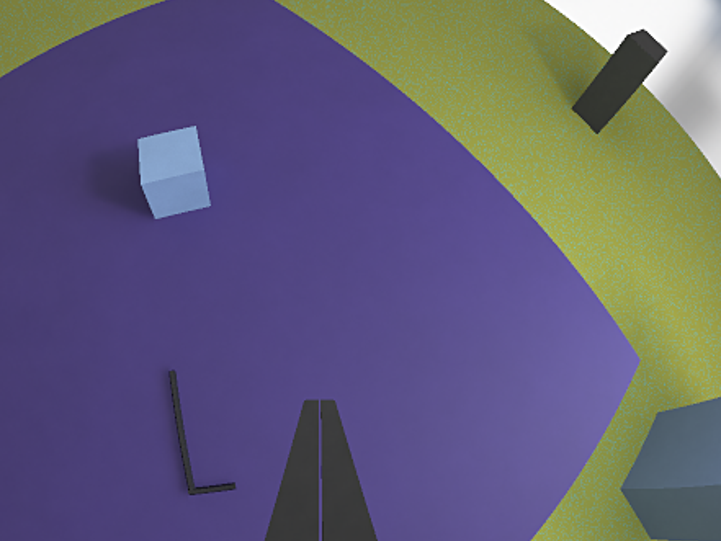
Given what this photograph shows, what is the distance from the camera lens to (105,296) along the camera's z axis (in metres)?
0.20

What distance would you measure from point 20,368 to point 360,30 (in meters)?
2.21

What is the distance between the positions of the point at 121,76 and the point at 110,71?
0.02m

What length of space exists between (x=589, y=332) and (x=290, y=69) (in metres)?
0.36

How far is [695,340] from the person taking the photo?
155.5 centimetres

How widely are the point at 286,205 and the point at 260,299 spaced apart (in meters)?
0.07

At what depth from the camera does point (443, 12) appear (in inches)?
87.74

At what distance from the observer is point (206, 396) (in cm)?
19.8

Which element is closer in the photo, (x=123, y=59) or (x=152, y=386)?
(x=152, y=386)

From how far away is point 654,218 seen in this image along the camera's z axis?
1853mm

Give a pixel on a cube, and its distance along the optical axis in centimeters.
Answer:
(172, 172), 20.7 centimeters

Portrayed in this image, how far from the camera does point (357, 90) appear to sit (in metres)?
0.33

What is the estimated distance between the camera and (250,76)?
1.030 feet

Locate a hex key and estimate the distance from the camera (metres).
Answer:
(185, 448), 0.180 metres

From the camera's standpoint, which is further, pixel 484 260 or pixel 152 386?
pixel 484 260

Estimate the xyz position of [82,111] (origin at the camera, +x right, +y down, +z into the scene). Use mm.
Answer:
(-246, -146, 258)

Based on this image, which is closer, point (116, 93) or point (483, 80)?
point (116, 93)

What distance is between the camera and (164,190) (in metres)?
0.21

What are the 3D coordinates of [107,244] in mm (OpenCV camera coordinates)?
(-171, -18, 218)
